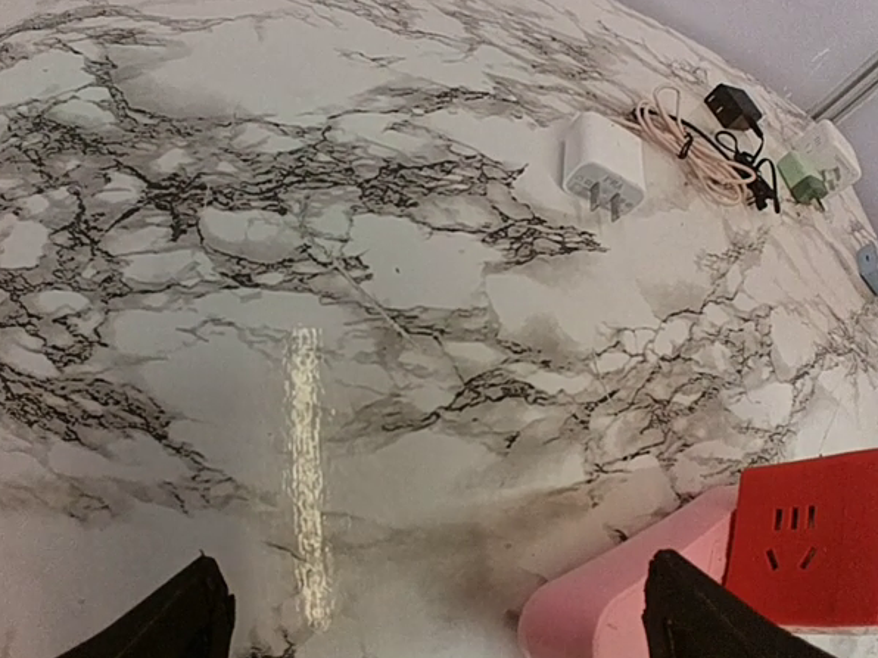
Suppose someone insists the white charger plug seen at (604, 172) is not farther from the camera than the black adapter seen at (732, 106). Are they right or wrong? -> right
If the red cube seen at (810, 563) were moved slightly leftward in the frame, would it get farther from the white charger plug in the image? -> no
If this photo were mirrored left-to-right, would the white charger plug appear on the left or right of the red cube seen at (810, 563)? -> right
If someone said the red cube seen at (810, 563) is nearer the camera than the white charger plug, would they be right or wrong? -> right
Suppose the black adapter is slid to the left in the camera's view while the gripper stays still. Relative to the gripper, is the black adapter moving away from it or toward it? -> toward it
Would the red cube seen at (810, 563) have a smaller row number than the black adapter in an image array where row 0 is the top? -> no
